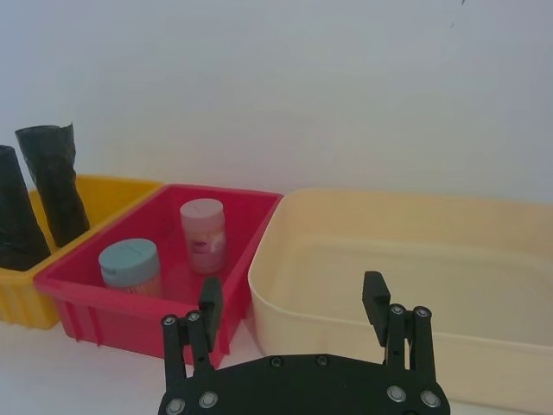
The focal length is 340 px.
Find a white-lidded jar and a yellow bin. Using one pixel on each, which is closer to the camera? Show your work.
White-lidded jar: pixel (202, 215), depth ≈ 38.2 cm
Yellow bin: pixel (108, 196), depth ≈ 52.9 cm
Compare the depths: 38.2 < 52.9
Closer: white-lidded jar
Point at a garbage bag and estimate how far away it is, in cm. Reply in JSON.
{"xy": [47, 146], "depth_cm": 40.5}
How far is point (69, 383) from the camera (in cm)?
28.3
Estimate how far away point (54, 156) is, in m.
0.414
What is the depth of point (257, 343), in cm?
32.3
